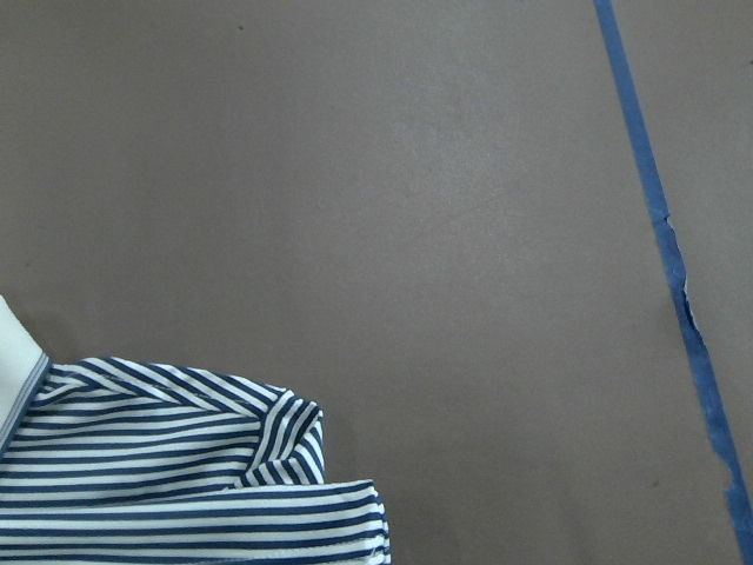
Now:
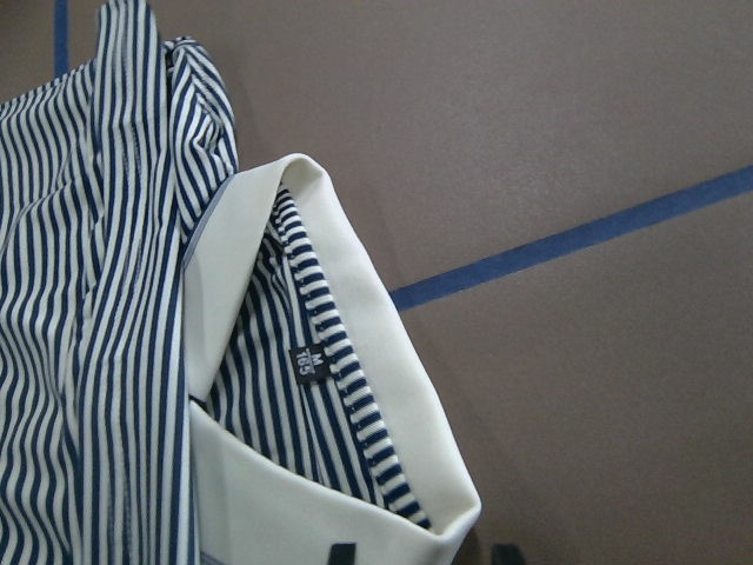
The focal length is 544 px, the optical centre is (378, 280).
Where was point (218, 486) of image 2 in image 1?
out of view
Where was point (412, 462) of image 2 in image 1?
out of view
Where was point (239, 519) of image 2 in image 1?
out of view
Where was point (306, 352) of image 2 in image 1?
out of view
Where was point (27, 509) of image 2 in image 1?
out of view
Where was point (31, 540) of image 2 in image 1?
out of view
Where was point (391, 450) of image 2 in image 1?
out of view
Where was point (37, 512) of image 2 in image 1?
out of view
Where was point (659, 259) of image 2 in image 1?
out of view
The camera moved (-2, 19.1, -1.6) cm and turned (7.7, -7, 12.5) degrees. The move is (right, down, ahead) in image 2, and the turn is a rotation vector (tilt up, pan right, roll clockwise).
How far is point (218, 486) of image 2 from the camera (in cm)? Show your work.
Match in image 1: out of view, so can't triangulate
Depth by eye ≈ 19.9 cm
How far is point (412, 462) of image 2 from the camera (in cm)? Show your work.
Match in image 1: out of view, so can't triangulate
Depth by eye ≈ 18.5 cm
